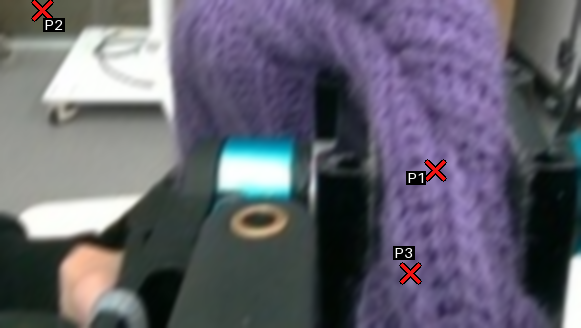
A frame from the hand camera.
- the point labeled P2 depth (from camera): 248 cm
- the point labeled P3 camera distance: 8 cm
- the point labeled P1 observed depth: 8 cm
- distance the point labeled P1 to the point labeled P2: 262 cm
